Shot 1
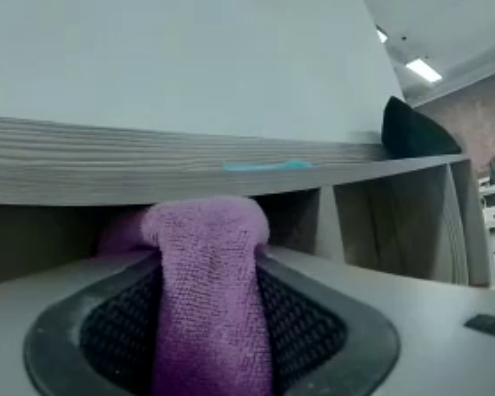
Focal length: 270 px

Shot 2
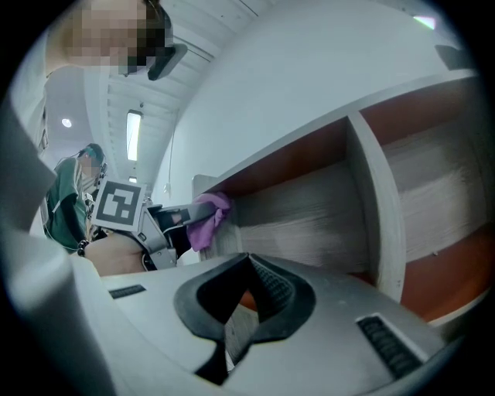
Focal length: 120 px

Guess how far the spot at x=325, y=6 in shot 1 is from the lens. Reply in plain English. From where the picture was taken, the spot at x=325, y=6 in shot 1 is about 19.6 in away.
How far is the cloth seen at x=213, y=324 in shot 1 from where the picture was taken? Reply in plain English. Along the camera's viewing axis, the cloth seen at x=213, y=324 in shot 1 is 4.3 in out.
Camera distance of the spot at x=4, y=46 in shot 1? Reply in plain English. The spot at x=4, y=46 in shot 1 sits 5.7 in from the camera.
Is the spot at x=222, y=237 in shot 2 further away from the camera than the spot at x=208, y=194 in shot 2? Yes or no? Yes
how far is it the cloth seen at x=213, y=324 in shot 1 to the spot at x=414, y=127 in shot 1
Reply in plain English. The real-world distance between the cloth seen at x=213, y=324 in shot 1 and the spot at x=414, y=127 in shot 1 is approximately 18.6 in.
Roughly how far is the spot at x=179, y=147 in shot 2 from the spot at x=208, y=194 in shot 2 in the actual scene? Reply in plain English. The spot at x=179, y=147 in shot 2 and the spot at x=208, y=194 in shot 2 are 39.3 in apart.
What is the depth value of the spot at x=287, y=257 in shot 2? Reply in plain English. The photo places the spot at x=287, y=257 in shot 2 at a depth of 9.3 in.
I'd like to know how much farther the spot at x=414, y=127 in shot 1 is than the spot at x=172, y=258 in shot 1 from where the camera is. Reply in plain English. The spot at x=414, y=127 in shot 1 is farther from the camera than the spot at x=172, y=258 in shot 1 by 12.9 in.
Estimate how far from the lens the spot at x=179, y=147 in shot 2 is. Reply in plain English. The spot at x=179, y=147 in shot 2 sits 37.0 in from the camera.
